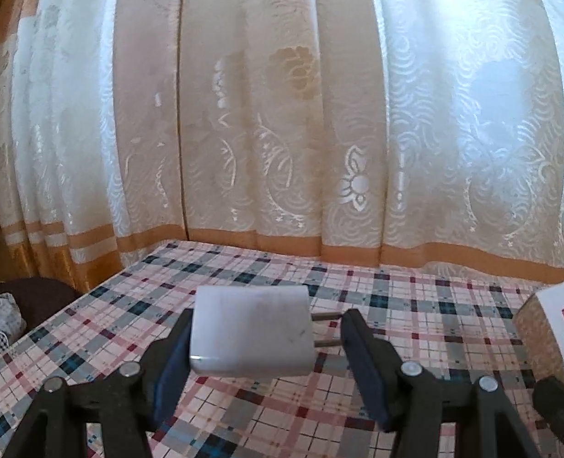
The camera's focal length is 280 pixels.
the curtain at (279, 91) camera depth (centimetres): 33.5
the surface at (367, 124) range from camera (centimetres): 30.3
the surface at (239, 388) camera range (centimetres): 18.8
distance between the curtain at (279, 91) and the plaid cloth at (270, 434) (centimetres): 36.7
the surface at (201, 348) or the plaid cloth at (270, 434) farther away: plaid cloth at (270, 434)
